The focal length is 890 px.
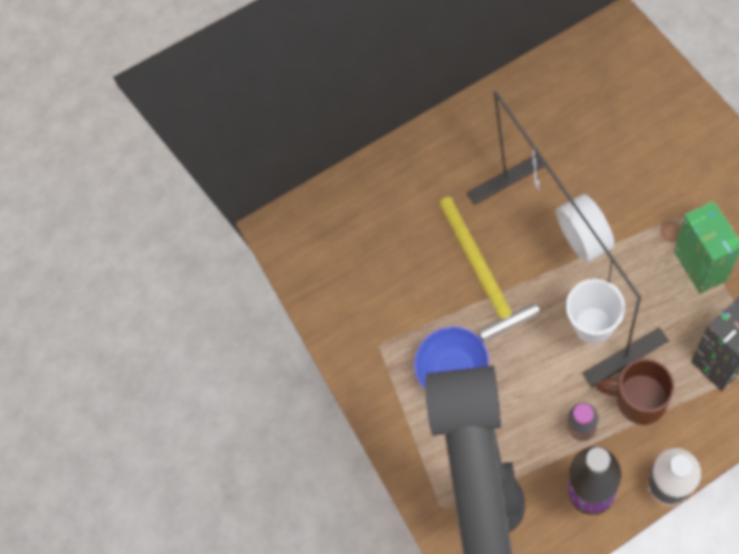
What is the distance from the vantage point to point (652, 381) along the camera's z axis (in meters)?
1.50

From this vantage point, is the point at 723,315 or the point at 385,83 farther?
the point at 385,83

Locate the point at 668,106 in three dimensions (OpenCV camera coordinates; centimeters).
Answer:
(58.6, -33.3, 168.6)

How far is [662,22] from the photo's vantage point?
2485 mm

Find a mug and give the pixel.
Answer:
[642,389]

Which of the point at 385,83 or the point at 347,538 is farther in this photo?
the point at 347,538

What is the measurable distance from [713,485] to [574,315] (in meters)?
0.86

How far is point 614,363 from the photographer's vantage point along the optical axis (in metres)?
1.52

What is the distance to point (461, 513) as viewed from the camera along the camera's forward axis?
1076 millimetres

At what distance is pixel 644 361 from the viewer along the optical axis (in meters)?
1.43

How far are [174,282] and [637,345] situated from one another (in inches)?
54.22

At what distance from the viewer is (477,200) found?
167.9 centimetres

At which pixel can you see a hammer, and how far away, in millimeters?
(487,281), 1603 millimeters

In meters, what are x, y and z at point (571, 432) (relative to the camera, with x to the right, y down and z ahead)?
(0.334, 0.258, 1.476)

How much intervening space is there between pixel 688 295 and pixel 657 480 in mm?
368

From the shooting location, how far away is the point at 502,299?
1.59 meters

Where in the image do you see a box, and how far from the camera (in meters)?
(731, 343), 1.300 meters

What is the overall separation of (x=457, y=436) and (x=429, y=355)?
1.729 ft

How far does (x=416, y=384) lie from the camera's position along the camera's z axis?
62.53 inches
